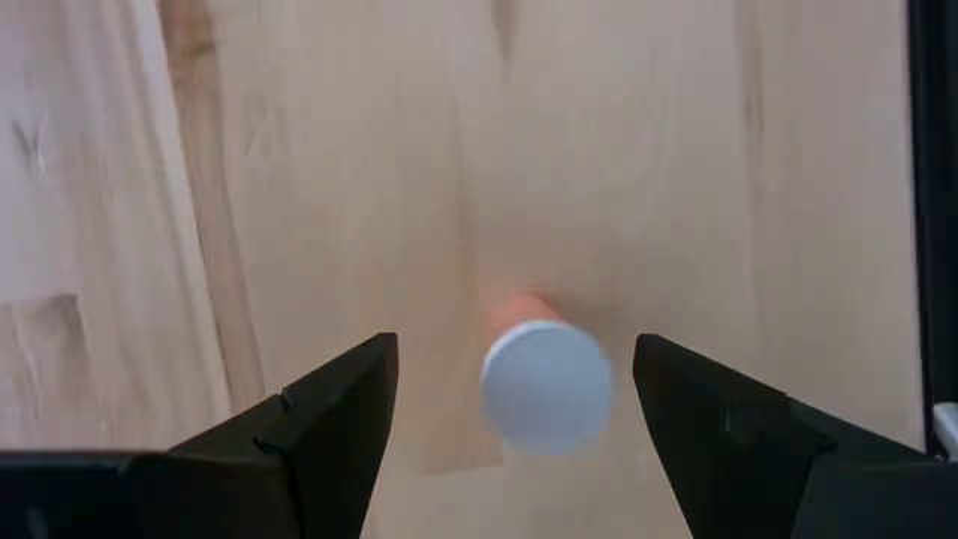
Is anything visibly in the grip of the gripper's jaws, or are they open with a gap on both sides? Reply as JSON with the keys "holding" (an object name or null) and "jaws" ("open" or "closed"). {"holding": null, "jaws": "open"}
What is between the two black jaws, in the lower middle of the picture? It is an upright object with a round white lid and an orange body, probably a pill bottle.
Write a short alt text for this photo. Open black gripper above a white-capped bottle
